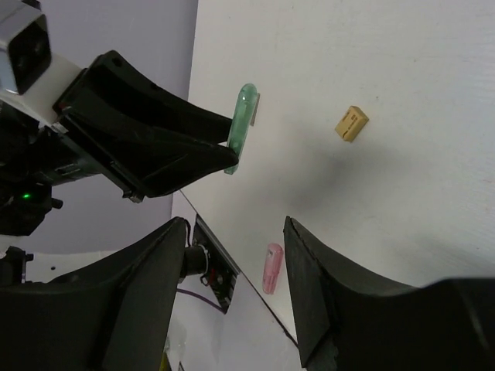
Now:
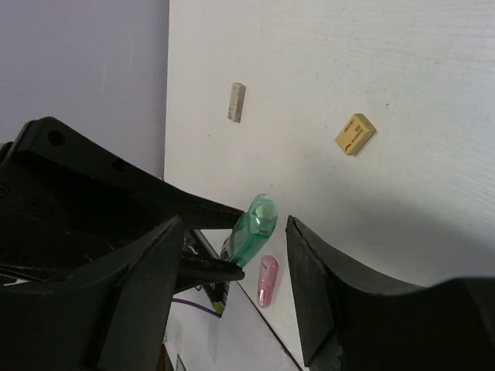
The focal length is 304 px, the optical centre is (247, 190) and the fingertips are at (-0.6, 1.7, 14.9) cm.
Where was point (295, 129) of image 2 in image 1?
[302, 125]
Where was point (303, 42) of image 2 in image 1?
[310, 52]
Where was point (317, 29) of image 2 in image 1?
[322, 41]
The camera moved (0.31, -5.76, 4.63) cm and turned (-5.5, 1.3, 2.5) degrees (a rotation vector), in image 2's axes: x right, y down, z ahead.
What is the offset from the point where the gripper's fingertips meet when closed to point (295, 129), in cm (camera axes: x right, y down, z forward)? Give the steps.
In image 1: (302, 125)
Lens distortion: small
Corrected for the turn = (302, 125) rotated by (5.5, -1.3, -2.5) degrees = (293, 92)
Shift in y = 92 − 129 = -37 px
Pixels from centre = 92 − 190 = -98 px
Depth = (focal length × move down − pixels from centre × move ahead) / shift = (304 × (-5.76) − (-98) × 4.63) / (-37) = (-1751.04 − (-453.74)) / (-37) = -1297.3 / (-37) = 35.1 cm
Right of the camera = (x − centre x) × depth / focal length = (295 − 247) × 35.1 / 304 = 5.5 cm
Down from the camera = (y − centre y) × depth / focal length = (129 − 190) × 35.1 / 304 = -7.0 cm
Offset = (right, down, depth) − fingertips = (5.5, -7.0, 35.1) − (-0.6, 1.7, 14.9) = (6.1, -8.7, 20.2) cm
Would the fingertips close on that exact spot? no
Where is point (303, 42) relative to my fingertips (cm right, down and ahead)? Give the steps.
In image 1: (310, 52)
Lens distortion: small
Corrected for the turn = (310, 52) rotated by (5.5, -1.3, -2.5) degrees = (299, 13)
Shift in y = 13 − 42 = -29 px
Pixels from centre = 13 − 190 = -177 px
Depth = (focal length × move down − pixels from centre × move ahead) / shift = (304 × (-5.76) − (-177) × 4.63) / (-29) = (-1751.04 − (-819.51)) / (-29) = -931.53 / (-29) = 32.1 cm
Right of the camera = (x − centre x) × depth / focal length = (303 − 247) × 32.1 / 304 = 5.9 cm
Down from the camera = (y − centre y) × depth / focal length = (42 − 190) × 32.1 / 304 = -15.6 cm
Offset = (right, down, depth) − fingertips = (5.9, -15.6, 32.1) − (-0.6, 1.7, 14.9) = (6.5, -17.3, 17.2) cm
Would the fingertips close on that exact spot? no
